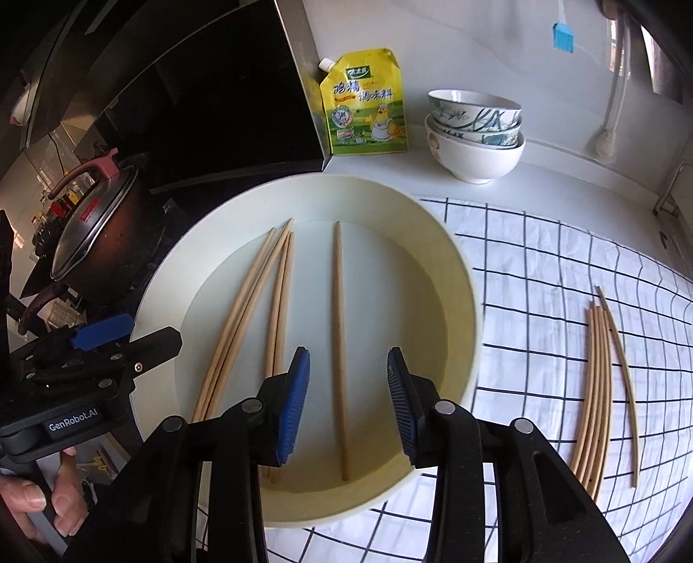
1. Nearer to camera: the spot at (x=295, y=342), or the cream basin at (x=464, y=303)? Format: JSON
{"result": "cream basin at (x=464, y=303)"}
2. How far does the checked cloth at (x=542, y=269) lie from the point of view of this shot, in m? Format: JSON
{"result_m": 0.23}
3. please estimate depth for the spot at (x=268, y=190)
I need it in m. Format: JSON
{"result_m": 0.25}
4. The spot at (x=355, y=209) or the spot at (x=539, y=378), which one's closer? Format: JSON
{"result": "spot at (x=539, y=378)"}
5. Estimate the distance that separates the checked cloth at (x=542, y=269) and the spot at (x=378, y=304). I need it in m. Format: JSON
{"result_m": 0.19}
